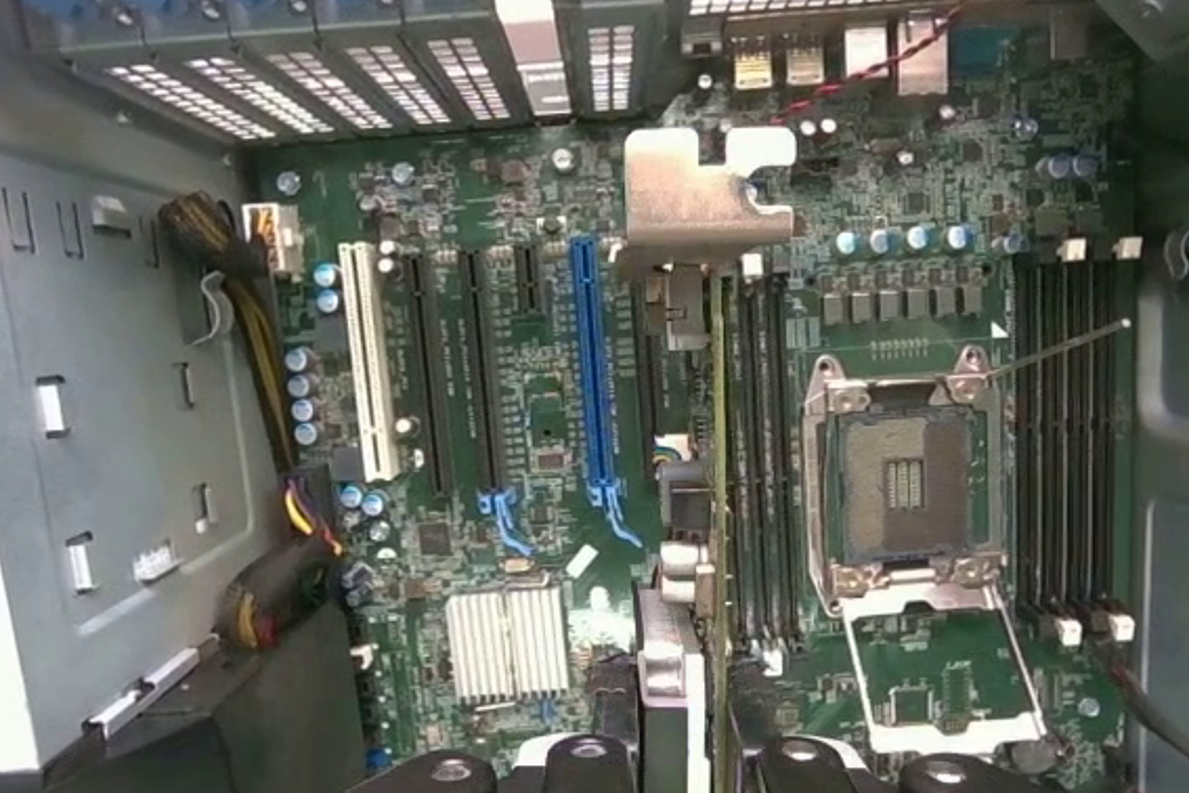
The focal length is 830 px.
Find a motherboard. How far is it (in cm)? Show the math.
Location: (498, 397)
Opposite edges: (292, 414), (1127, 414)
Size in the image = 1127 − 292 = 835 px
Actual size ≈ 31.7 cm
Distance = focal length × actual size ÷ size in the image = 830 × 31.7 ÷ 835 = 31.5 cm
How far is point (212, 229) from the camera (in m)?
0.237
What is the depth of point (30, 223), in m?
0.189
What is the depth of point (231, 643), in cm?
25.2
